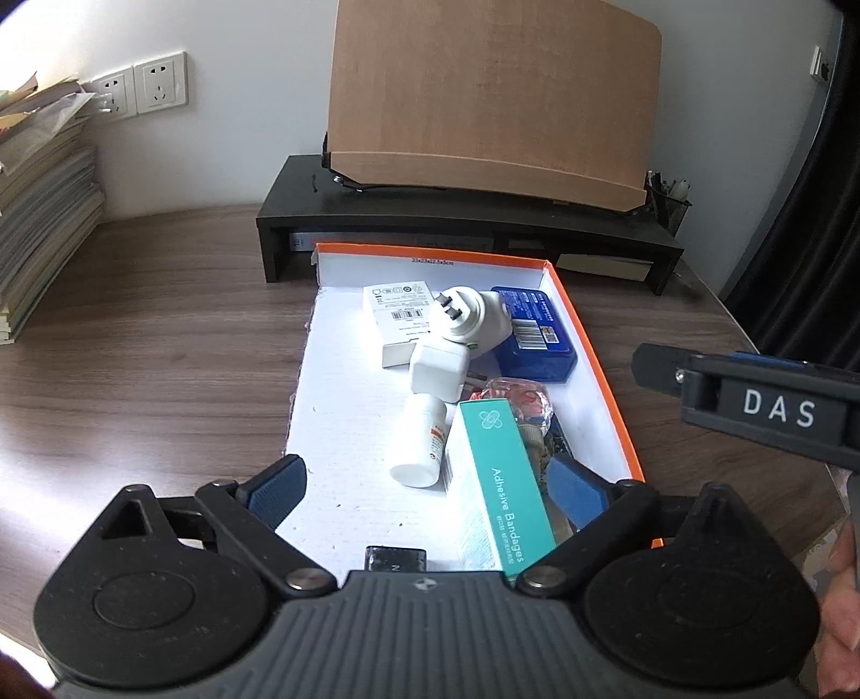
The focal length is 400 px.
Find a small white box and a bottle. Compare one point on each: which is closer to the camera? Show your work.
Small white box: pixel (398, 307), depth ≈ 33.7 cm
Bottle: pixel (419, 447), depth ≈ 24.2 cm
Depths: 24.2 < 33.7
Answer: bottle
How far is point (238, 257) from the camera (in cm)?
42.1
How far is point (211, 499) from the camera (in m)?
0.09
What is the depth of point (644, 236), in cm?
41.7
